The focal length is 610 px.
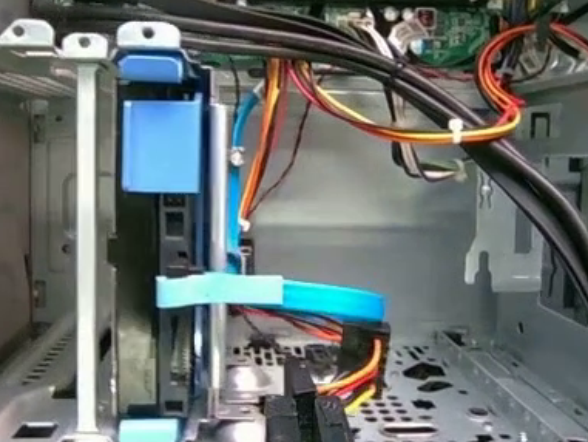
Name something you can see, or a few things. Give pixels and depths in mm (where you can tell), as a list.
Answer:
- disk (162,251): 179 mm
- light blue flat cable (277,297)

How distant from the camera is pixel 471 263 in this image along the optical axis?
0.289 metres

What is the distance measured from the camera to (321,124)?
13.13 inches

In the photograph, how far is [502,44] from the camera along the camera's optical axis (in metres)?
0.292

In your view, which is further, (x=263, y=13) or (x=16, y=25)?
(x=263, y=13)

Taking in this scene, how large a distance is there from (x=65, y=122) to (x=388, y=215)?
0.182 meters

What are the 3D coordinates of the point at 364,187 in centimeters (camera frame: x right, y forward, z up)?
(3.9, 34.0, 1.9)

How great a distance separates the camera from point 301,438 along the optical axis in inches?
5.55

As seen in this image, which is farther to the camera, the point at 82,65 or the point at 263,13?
the point at 263,13

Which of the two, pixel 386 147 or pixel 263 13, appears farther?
pixel 386 147

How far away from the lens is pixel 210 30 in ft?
0.771

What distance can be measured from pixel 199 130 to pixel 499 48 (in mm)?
180

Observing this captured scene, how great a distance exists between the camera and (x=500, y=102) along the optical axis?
0.273 meters

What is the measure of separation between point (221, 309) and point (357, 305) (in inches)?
1.63

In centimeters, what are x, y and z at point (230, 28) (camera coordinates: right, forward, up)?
(-2.5, 23.6, 7.6)

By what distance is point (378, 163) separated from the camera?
34.0 centimetres

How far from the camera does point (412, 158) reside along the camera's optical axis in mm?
279

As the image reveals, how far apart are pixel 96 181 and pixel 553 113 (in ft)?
0.679
